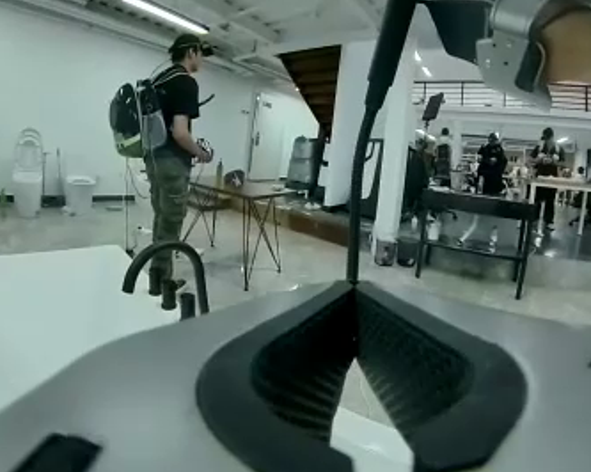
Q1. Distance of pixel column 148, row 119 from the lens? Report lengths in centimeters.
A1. 146.9

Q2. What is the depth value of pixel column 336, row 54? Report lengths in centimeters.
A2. 343.4

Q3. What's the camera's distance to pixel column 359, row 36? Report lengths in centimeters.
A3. 270.4

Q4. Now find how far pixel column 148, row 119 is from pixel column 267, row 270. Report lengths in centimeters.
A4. 168.2

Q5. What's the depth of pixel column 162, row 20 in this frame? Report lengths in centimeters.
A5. 332.1

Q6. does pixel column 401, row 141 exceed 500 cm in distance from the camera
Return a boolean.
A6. false

